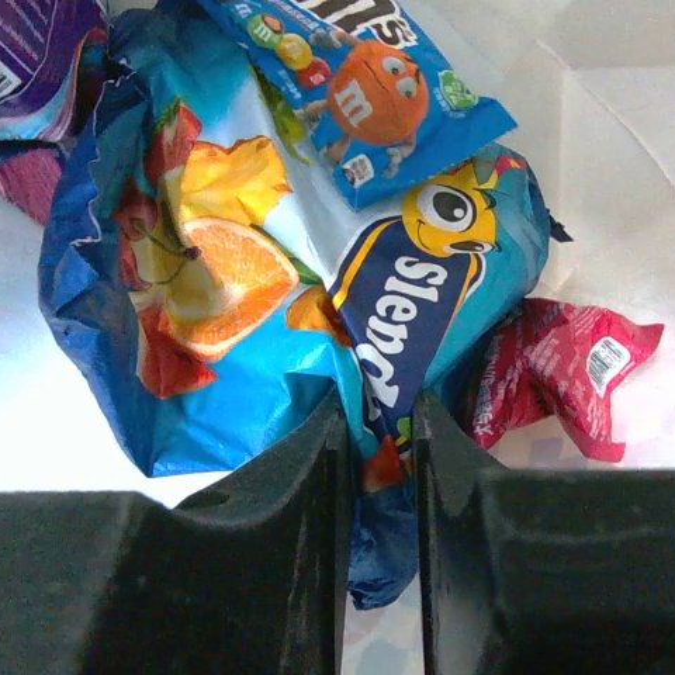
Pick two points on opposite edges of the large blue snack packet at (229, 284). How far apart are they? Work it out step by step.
True span ≈ 11.6 cm
Edges: (53, 204), (457, 389)
Span in the image = sqrt((457 - 53)^2 + (389 - 204)^2) = 444 px
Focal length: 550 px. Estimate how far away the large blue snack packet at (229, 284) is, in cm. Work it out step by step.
Distance = focal length * true span / span in the image = 550 * 11.6 / 444 = 14.4 cm
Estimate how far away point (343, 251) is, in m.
0.139
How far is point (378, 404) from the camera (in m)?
0.132
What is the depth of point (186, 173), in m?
0.147
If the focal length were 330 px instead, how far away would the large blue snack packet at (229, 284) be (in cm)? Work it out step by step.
Distance = focal length * true span / span in the image = 330 * 11.6 / 444 = 8.6 cm
